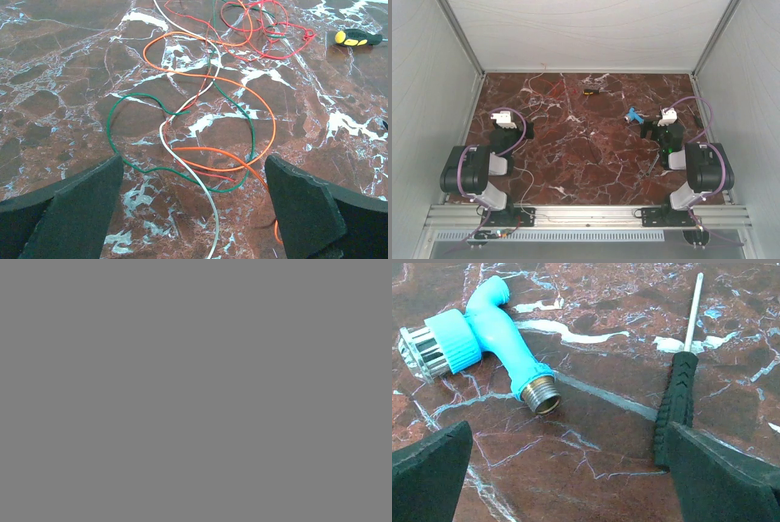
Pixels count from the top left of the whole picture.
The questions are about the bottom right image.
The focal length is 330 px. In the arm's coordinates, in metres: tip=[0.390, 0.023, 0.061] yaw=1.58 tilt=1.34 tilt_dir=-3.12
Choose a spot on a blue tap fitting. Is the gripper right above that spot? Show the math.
Blue tap fitting: pixel (497, 340)
Where the gripper would land: (565, 457)
Gap right in the picture ≈ -0.040 m
Gap up in the picture ≈ 0.068 m
Picture right, in the arm's axes = (cos(yaw), sin(yaw)) = (cos(1.58), sin(1.58)) = (-0.009, 1.000)
Picture up, in the arm's axes = (-sin(yaw), cos(yaw)) = (-1.000, -0.009)
Move = gap right * picture right + gap up * picture up = -0.040 * (-0.009, 1.000) + 0.068 * (-1.000, -0.009) = (-0.068, -0.041) m
New position = tip + move = (0.390, 0.023) + (-0.068, -0.041) = (0.322, -0.018) m
Distance to move = sqrt((-0.068)^2 + (-0.041)^2) = 0.079 m
Lined up (within 0.02 m)? 0.079 >= 0.02, so no
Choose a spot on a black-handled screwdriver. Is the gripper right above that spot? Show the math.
Black-handled screwdriver: pixel (675, 406)
Where the gripper would land: (565, 457)
Gap right in the picture ≈ 0.065 m
Gap up in the picture ≈ 0.025 m
Picture right, in the arm's axes = (cos(yaw), sin(yaw)) = (cos(1.58), sin(1.58)) = (-0.009, 1.000)
Picture up, in the arm's axes = (-sin(yaw), cos(yaw)) = (-1.000, -0.009)
Move = gap right * picture right + gap up * picture up = 0.065 * (-0.009, 1.000) + 0.025 * (-1.000, -0.009) = (-0.026, 0.065) m
New position = tip + move = (0.390, 0.023) + (-0.026, 0.065) = (0.364, 0.088) m
Distance to move = sqrt((-0.026)^2 + 0.065^2) = 0.070 m
Lined up (within 0.02 m)? 0.070 >= 0.02, so no
